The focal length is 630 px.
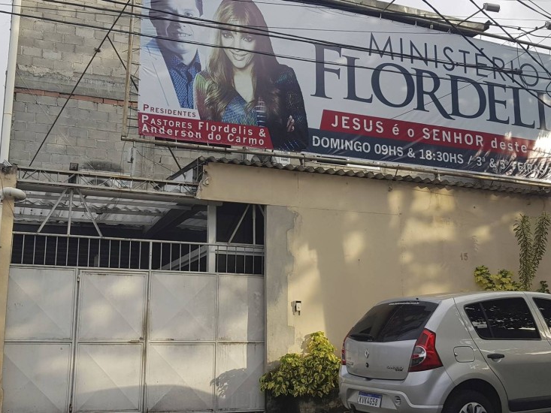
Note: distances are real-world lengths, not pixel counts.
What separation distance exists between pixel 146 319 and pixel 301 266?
2.45m

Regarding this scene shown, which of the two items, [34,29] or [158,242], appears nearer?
[158,242]

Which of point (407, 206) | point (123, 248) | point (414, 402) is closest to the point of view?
point (414, 402)

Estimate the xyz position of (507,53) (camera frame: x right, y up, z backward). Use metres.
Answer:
(5.05, 3.34, -13.65)

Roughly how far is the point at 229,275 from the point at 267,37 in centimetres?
457

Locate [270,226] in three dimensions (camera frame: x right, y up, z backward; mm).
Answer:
(-80, -307, -9724)

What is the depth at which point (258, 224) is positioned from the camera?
10128mm

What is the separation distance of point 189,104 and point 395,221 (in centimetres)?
397

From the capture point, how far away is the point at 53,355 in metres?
8.50

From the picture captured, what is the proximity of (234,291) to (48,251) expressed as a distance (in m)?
2.79

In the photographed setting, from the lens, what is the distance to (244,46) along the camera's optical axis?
1126 cm

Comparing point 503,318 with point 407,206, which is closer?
point 503,318

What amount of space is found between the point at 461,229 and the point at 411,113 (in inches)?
97.6

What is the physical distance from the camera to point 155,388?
29.1ft

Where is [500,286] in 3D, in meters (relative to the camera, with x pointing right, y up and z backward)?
(3.95, -1.41, -11.01)

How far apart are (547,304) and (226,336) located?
4.55m

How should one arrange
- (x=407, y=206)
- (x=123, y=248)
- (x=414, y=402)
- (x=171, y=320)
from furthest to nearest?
(x=123, y=248) > (x=407, y=206) > (x=171, y=320) > (x=414, y=402)

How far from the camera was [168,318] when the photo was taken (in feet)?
30.1

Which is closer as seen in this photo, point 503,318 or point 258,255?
point 503,318

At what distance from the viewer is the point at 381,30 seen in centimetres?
1259

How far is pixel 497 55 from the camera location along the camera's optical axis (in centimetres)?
1355

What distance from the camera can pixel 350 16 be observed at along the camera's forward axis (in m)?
12.5

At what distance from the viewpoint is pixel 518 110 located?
523 inches
